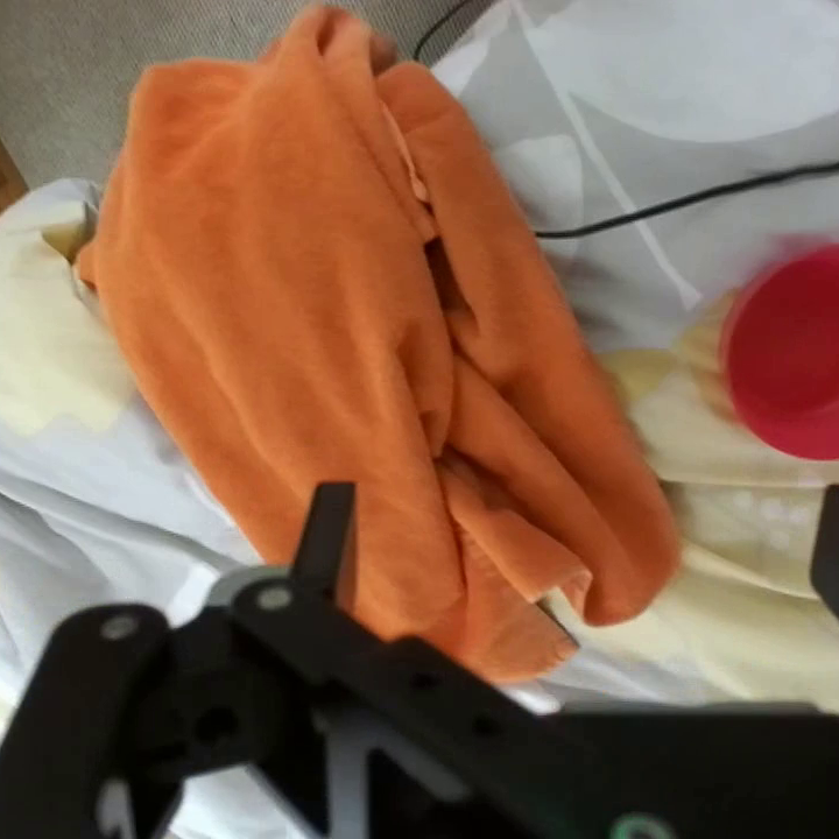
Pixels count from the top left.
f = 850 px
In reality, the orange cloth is 25.6cm wide.
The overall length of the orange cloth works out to 51.6cm.
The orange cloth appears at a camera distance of 48.7cm.
